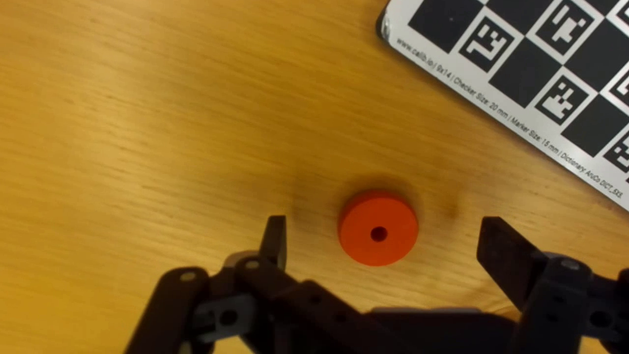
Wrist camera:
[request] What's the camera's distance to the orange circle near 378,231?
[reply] 6.5 in.
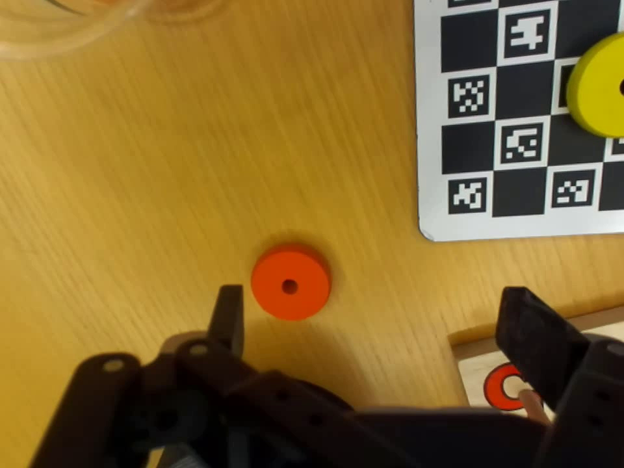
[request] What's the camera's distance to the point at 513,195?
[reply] 7.9 in.
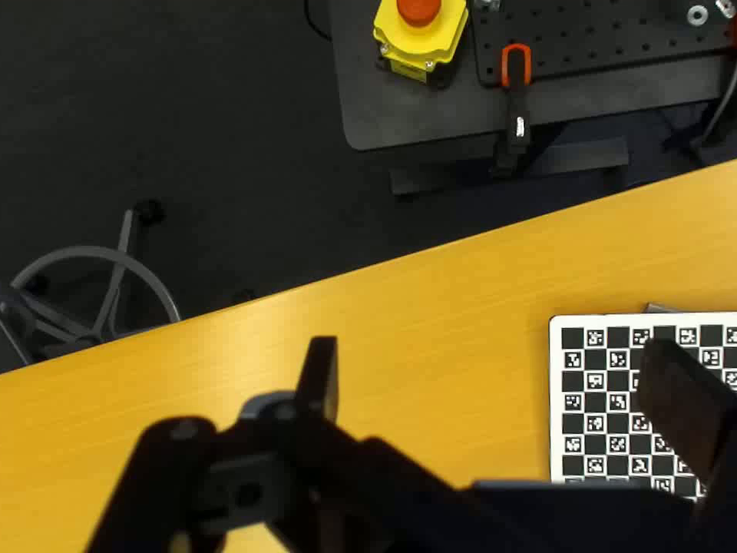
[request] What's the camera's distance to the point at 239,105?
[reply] 66.5 in.
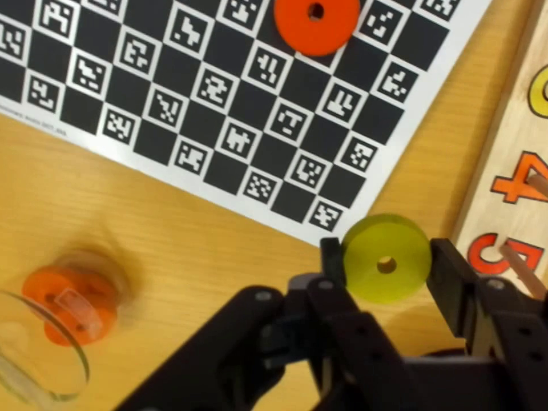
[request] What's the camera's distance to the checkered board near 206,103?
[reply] 8.5 in.
